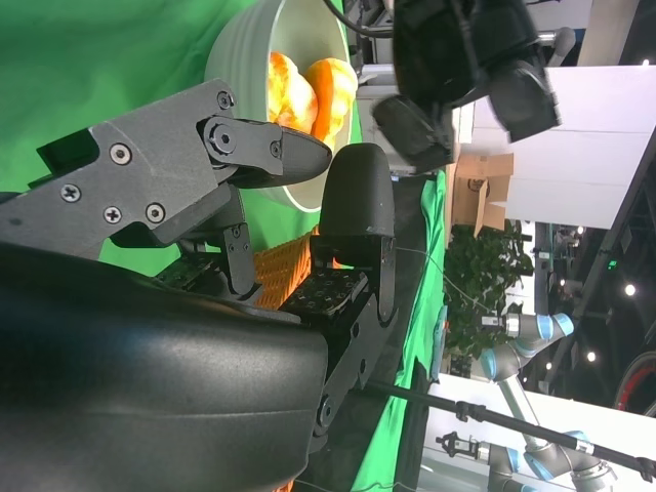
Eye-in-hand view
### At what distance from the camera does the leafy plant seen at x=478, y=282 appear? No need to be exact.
4.5 m.

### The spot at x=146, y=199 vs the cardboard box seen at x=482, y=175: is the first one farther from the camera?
No.

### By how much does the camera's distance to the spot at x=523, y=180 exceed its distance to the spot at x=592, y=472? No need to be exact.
1.2 m.

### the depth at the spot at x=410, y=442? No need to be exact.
1.2 m.

